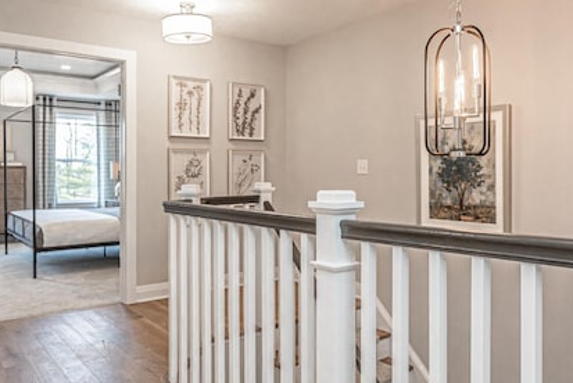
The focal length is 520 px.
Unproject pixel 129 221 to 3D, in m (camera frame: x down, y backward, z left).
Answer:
(0.25, -4.39, 1.32)

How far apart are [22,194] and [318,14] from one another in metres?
6.06

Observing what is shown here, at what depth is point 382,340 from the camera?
3.55 metres

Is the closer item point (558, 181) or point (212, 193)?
point (558, 181)

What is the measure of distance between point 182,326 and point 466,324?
200cm

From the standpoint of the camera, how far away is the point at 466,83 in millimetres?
3489

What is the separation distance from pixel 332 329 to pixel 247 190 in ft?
11.7

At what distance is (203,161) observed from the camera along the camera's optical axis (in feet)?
15.6

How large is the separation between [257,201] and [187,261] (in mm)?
1523

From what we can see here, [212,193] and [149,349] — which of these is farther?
[212,193]

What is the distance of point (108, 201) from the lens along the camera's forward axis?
9.04m

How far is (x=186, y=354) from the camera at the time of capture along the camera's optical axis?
8.59 ft

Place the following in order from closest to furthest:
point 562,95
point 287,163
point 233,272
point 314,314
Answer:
point 314,314 → point 233,272 → point 562,95 → point 287,163

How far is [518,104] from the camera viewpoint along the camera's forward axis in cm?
330

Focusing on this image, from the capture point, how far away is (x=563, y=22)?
3.03 meters

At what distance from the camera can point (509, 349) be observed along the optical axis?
336 cm

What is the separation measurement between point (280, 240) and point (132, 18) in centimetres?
317

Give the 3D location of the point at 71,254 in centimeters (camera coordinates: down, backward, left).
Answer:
(85, -703, 289)

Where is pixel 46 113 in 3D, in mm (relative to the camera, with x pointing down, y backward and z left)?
(-1288, -8521, 3932)

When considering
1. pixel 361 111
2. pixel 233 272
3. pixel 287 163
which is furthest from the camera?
pixel 287 163

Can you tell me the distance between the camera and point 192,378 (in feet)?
8.39

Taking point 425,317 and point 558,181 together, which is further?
point 425,317

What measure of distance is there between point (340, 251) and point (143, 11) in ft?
10.8
